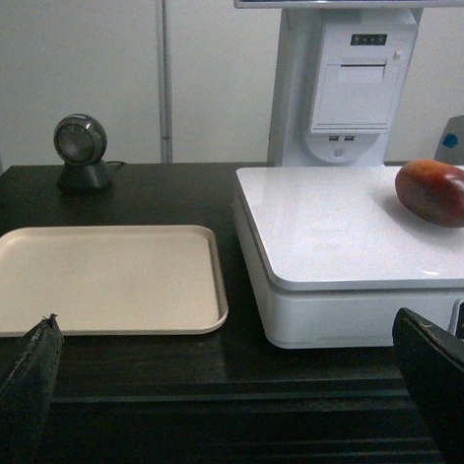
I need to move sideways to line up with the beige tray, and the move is 101 mm left.
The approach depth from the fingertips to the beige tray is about 318 mm.
